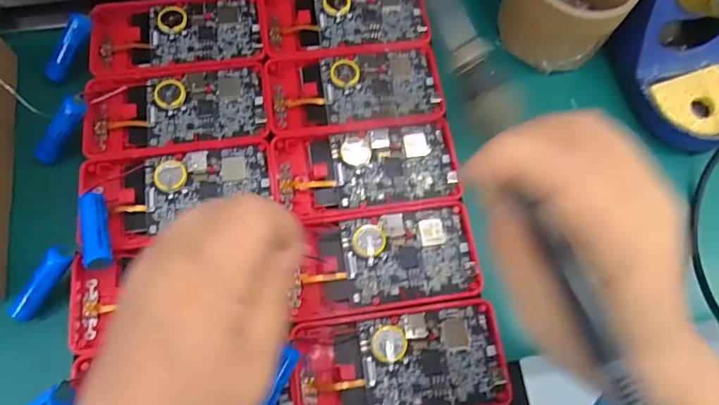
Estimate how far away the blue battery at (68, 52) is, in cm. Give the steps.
Opposite edges: (85, 15), (52, 81)
Real span: about 5.4 cm
Span in pixels = sqrt((85 - 52)^2 + (81 - 15)^2) = 74 px
Focal length: about 480 px
Distance = focal length * real span / span in pixels = 480 * 5.4 / 74 = 35.0 cm
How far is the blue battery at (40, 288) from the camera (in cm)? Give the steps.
Opposite edges: (63, 251), (16, 320)
Real span: about 5.1 cm
Span in pixels = sqrt((63 - 16)^2 + (320 - 251)^2) = 83 px
Distance = focal length * real span / span in pixels = 480 * 5.1 / 83 = 29.5 cm
